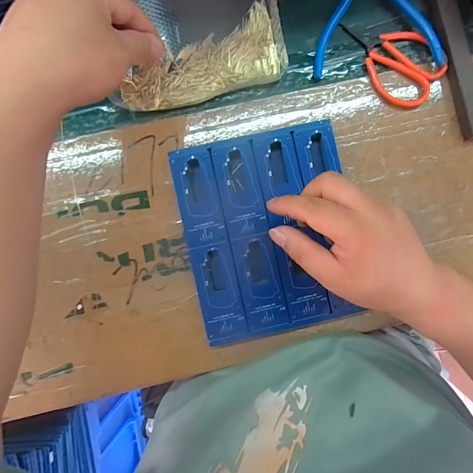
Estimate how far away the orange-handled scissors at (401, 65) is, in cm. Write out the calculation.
Opposite edges: (366, 48), (422, 104)
Real size across the line of sight ≈ 8.2 cm
Apparent size = √((422 - 366)² + (104 - 48)²) = 79 px
Focal length ≈ 320 px
Distance = focal length × real size / apparent size = 320 × 8.2 / 79 = 33.2 cm
